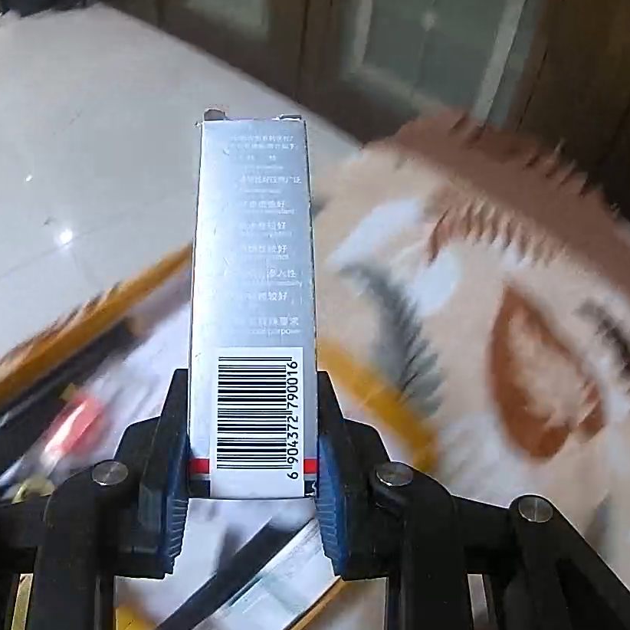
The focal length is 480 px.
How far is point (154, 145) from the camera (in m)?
1.262
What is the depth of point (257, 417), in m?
0.099
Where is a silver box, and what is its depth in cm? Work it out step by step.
Location: (251, 321)
Edges: (192, 304), (313, 304)
Span in pixels = 313 - 192 = 121 px
Real span: about 2.8 cm
Depth = focal length * real span / span in pixels = 480 * 2.8 / 121 = 11.1 cm
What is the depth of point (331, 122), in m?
1.327
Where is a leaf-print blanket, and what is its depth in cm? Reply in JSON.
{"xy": [541, 383], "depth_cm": 29.9}
